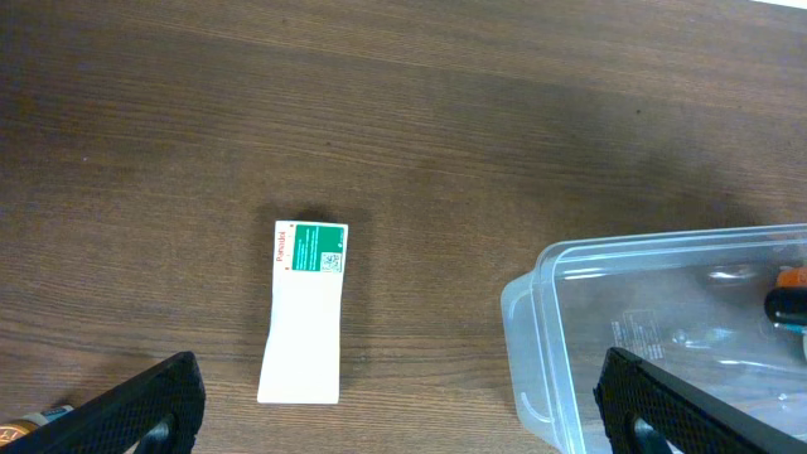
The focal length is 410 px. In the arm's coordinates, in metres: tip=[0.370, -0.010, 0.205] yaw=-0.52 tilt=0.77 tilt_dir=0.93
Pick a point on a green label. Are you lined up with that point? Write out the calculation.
Green label: pixel (318, 238)
Where the gripper would land if lowered vertically: (367, 361)
Gap right in the picture ≈ -0.038 m
Gap up in the picture ≈ 0.082 m
Picture right, in the arm's axes = (cos(yaw), sin(yaw)) = (cos(-0.52), sin(-0.52)) = (0.868, -0.497)
Picture up, in the arm's axes = (-sin(yaw), cos(yaw)) = (0.497, 0.868)
Move = gap right · picture right + gap up · picture up = -0.038 · (0.868, -0.497) + 0.082 · (0.497, 0.868) = (0.008, 0.090) m
New position = tip + move = (0.370, -0.010) + (0.008, 0.090) = (0.378, 0.080) m
Length of the move = √(0.008² + 0.090²) = 0.090 m
Lined up (within 0.02 m)? 0.090 ≥ 0.02, so no
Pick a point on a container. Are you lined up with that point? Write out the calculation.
Container: pixel (657, 295)
Where the gripper would land if lowered vertically: (367, 361)
Gap right in the picture ≈ 0.241 m
Gap up in the picture ≈ 0.053 m
Picture right, in the arm's axes = (cos(yaw), sin(yaw)) = (cos(-0.52), sin(-0.52)) = (0.868, -0.497)
Picture up, in the arm's axes = (-sin(yaw), cos(yaw)) = (0.497, 0.868)
Move = gap right · picture right + gap up · picture up = 0.241 · (0.868, -0.497) + 0.053 · (0.497, 0.868) = (0.236, -0.074) m
New position = tip + move = (0.370, -0.010) + (0.236, -0.074) = (0.606, -0.084) m
Length of the move = √(0.236² + (-0.074)²) = 0.247 m
Lined up (within 0.02 m)? 0.247 ≥ 0.02, so no
